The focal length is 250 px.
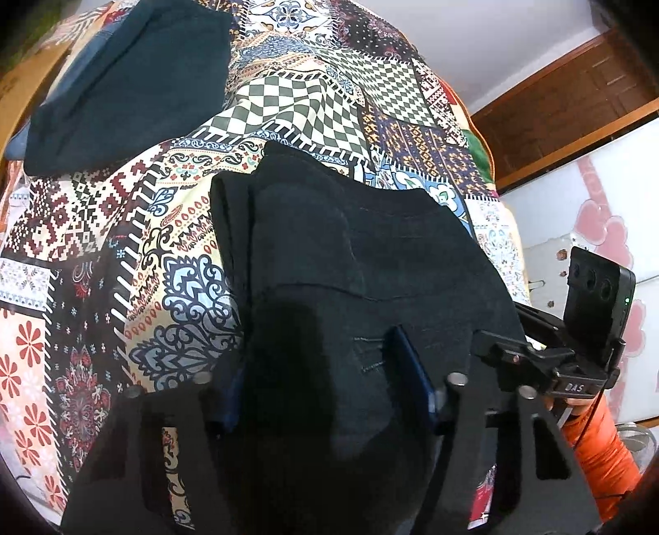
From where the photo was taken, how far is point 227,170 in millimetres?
144

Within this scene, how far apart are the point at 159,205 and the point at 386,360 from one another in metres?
0.16

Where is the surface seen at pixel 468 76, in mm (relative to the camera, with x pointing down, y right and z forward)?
(-1525, 1115, 1373)

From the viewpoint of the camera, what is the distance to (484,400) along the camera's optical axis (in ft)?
0.20

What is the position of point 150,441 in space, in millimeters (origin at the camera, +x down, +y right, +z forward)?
(53, -54, 47)

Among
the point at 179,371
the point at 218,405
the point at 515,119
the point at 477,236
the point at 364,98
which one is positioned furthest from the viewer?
the point at 515,119

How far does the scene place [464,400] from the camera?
6.3 centimetres

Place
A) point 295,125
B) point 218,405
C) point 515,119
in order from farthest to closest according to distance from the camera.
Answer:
point 515,119 → point 295,125 → point 218,405

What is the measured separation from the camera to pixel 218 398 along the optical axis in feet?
0.22

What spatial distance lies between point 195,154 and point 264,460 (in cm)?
18.6

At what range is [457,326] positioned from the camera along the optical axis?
146mm

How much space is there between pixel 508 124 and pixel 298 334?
2.36 m

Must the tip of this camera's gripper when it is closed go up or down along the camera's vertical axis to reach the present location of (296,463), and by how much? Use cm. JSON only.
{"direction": "down", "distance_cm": 3.6}

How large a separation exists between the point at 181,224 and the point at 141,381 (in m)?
0.09

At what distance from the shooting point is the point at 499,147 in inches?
62.61

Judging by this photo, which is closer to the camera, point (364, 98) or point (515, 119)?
point (364, 98)

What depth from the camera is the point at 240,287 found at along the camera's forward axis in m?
0.11

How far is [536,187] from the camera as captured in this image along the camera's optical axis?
3.205ft

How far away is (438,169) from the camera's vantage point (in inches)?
14.03

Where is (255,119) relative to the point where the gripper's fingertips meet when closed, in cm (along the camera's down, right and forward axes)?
(-16.2, -6.5, 5.7)

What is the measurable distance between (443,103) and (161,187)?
542mm

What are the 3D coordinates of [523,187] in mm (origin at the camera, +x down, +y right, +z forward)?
(-436, 1075, 1055)

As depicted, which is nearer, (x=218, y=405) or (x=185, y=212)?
(x=218, y=405)

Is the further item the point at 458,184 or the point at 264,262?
the point at 458,184

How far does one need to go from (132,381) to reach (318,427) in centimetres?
9.3

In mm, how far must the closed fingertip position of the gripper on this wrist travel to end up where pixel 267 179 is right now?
90

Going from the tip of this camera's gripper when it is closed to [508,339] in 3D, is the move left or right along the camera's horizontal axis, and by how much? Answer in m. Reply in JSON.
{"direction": "right", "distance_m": 0.123}
